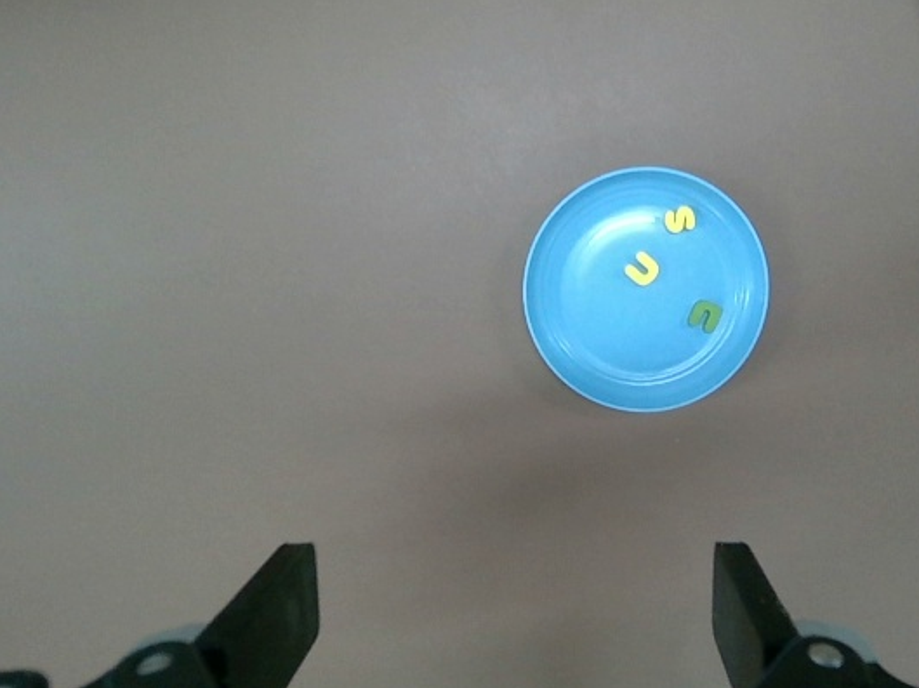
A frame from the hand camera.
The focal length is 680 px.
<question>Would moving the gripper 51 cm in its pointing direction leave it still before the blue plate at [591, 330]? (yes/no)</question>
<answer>no</answer>
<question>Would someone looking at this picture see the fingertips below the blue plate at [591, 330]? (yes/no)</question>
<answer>yes</answer>
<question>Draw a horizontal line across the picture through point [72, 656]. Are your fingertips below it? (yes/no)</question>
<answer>no</answer>
